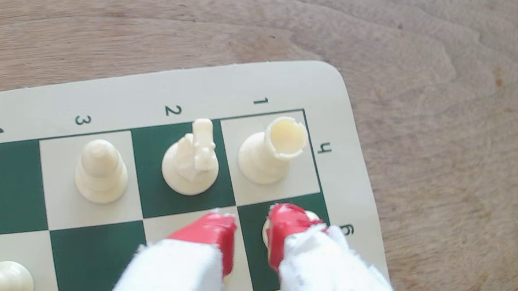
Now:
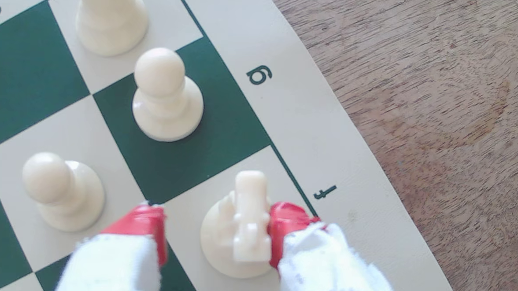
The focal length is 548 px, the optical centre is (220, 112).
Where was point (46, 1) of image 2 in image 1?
[219, 121]
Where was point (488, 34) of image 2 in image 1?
[488, 239]
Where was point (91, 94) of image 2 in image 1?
[236, 206]
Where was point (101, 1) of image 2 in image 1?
[280, 159]
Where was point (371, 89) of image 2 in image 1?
[406, 258]
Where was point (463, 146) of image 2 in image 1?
out of view
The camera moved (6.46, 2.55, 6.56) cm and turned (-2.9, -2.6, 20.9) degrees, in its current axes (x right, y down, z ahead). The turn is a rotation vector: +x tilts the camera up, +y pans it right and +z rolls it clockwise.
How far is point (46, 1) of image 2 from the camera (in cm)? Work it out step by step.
Same point in image 1: (219, 121)
Lens distortion: too large to triangulate
Estimated depth ≈ 16.3 cm
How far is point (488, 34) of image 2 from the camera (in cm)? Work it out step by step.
Same point in image 1: (488, 239)
Lens distortion: too large to triangulate
Estimated depth ≈ 16.3 cm
